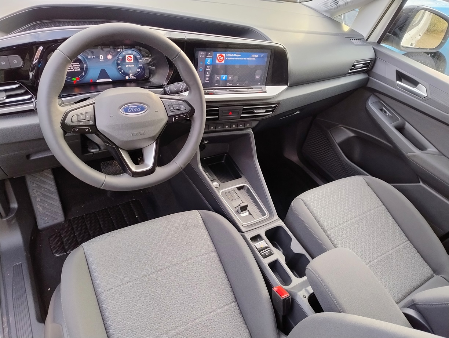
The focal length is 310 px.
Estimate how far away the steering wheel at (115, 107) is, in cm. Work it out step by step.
Opposite edges: (37, 107), (205, 107)
Physical size ≈ 39.3 cm
Apparent size = 205 − 37 = 168 px
Distance = focal length × physical size ÷ apparent size = 310 × 39.3 ÷ 168 = 72.5 cm
